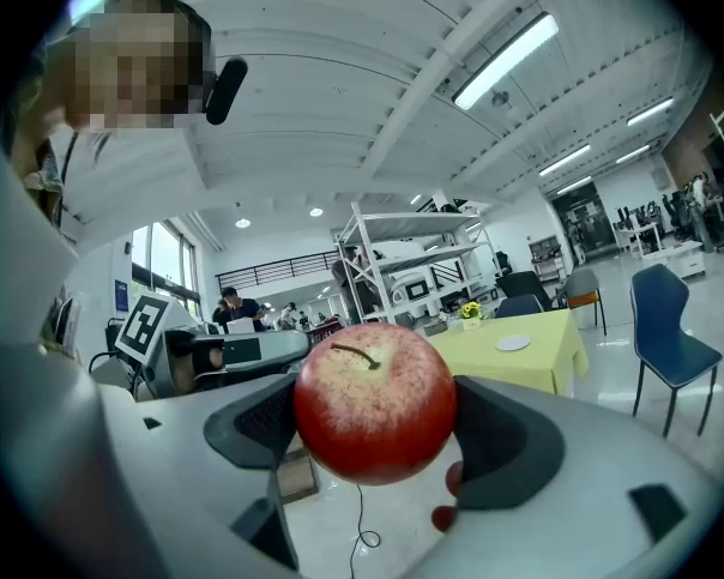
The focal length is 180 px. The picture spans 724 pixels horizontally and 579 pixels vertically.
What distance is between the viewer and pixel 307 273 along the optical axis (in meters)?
7.363

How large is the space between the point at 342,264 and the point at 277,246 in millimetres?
6066

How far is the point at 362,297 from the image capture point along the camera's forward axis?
2184mm

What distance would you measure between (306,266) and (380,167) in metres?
5.718

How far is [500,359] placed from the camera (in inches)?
22.62

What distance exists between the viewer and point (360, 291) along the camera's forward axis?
2.185 meters

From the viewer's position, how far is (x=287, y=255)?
712.2cm

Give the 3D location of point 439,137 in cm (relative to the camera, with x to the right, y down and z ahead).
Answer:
(100.7, -205.0, 187.1)

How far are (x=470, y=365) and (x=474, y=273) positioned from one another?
96.97 inches

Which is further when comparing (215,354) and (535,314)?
(535,314)

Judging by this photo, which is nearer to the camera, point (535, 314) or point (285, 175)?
point (535, 314)

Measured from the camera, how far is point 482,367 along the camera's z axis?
0.600 m

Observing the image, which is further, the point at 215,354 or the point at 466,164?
the point at 466,164

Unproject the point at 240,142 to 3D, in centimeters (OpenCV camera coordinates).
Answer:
(-118.8, -140.6, 127.5)

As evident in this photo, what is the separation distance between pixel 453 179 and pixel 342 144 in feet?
7.807

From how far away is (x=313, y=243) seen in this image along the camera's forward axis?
7.493 meters

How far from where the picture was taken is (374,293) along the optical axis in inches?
90.25

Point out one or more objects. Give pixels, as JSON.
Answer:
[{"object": "round red apple", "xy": [375, 402]}]
